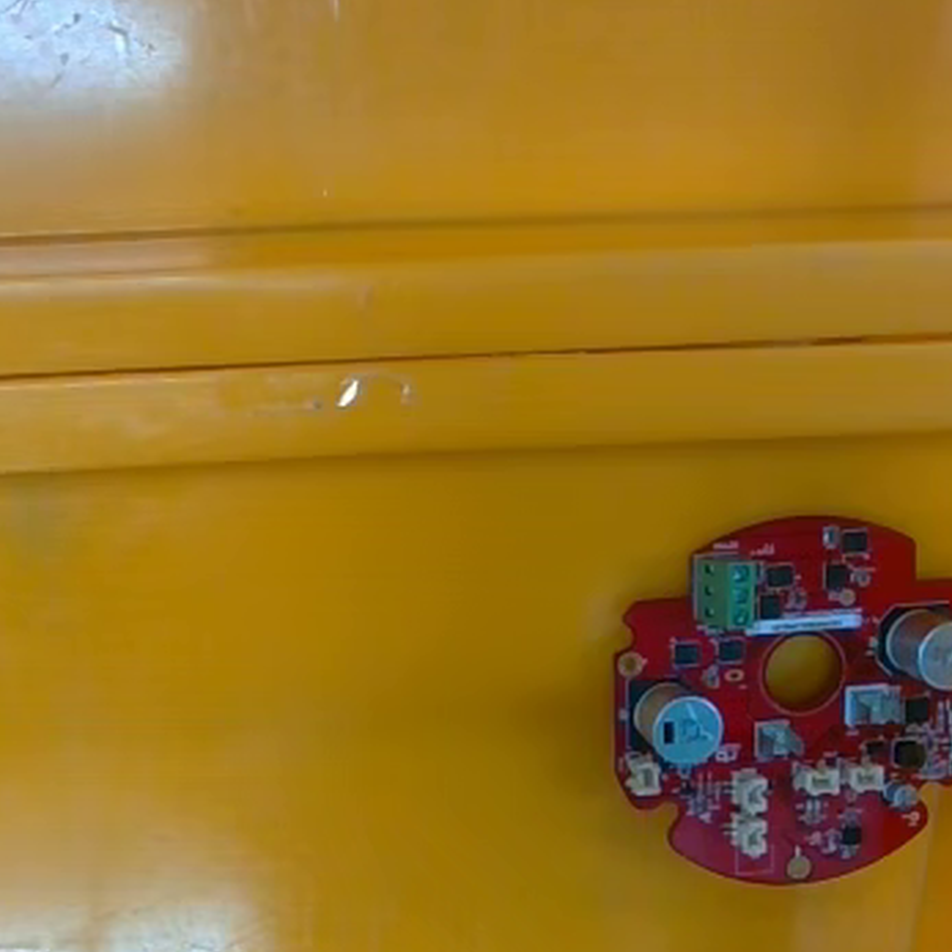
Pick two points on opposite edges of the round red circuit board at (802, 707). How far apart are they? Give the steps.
Physical size ≈ 9.0 cm
Edges: (802, 517), (802, 882)
Apparent size = 882 − 517 = 365 px
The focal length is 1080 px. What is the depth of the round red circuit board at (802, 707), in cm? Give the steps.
Depth = focal length × physical size ÷ apparent size = 1080 × 9.0 ÷ 365 = 26.6 cm
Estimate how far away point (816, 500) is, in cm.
25.1
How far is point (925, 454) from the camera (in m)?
0.248
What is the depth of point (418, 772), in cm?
26.9
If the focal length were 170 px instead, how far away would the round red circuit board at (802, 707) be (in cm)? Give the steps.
Depth = focal length × physical size ÷ apparent size = 170 × 9.0 ÷ 365 = 4.2 cm
